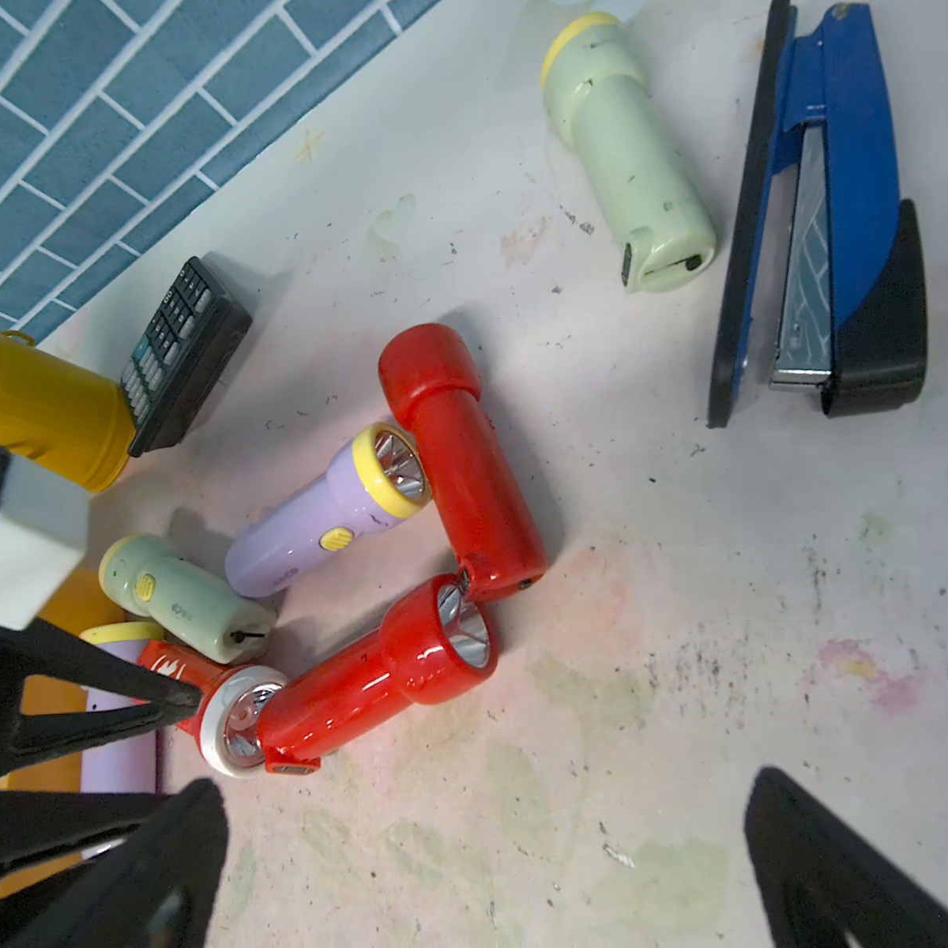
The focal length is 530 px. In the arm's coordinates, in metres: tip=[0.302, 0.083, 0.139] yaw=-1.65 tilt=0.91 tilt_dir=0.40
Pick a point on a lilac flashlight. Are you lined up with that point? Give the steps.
Lilac flashlight: pixel (317, 524)
Spot straight below the gripper: (650, 736)
Gap right in the picture ≈ -0.146 m
Gap up in the picture ≈ 0.087 m
Picture right, in the arm's axes = (cos(yaw), sin(yaw)) = (cos(-1.65), sin(-1.65)) = (-0.079, -0.997)
Picture up, in the arm's axes = (-sin(yaw), cos(yaw)) = (0.997, -0.079)
Move = gap right × picture right + gap up × picture up = -0.146 × (-0.079, -0.997) + 0.087 × (0.997, -0.079) = (0.098, 0.139) m
New position = tip + move = (0.302, 0.083) + (0.098, 0.139) = (0.400, 0.222) m
Length of the move = √(0.098² + 0.139²) = 0.170 m
Lined up (within 0.02 m)? 0.170 ≥ 0.02, so no
